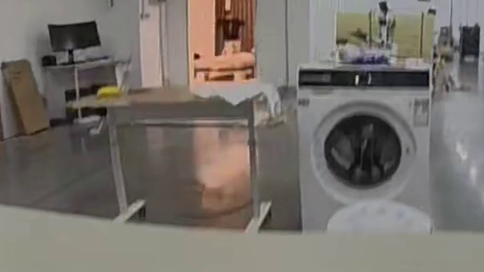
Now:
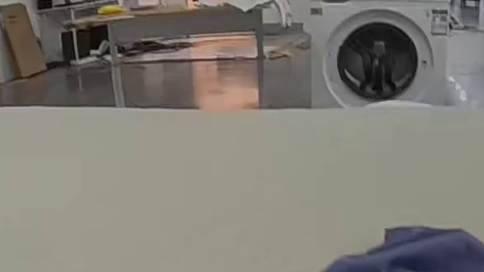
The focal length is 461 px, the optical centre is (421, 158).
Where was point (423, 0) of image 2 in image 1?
[406, 91]
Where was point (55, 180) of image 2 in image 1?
out of view
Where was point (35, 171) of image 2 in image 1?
out of view
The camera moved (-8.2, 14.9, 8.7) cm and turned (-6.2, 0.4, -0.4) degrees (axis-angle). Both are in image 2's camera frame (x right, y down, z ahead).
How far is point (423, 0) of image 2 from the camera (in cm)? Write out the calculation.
Match in image 1: (406, 91)
Lens distortion: too large to triangulate
Depth ~ 182.6 cm
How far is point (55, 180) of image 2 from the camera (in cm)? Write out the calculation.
Match in image 1: out of view, so can't triangulate
Depth ~ 50.4 cm
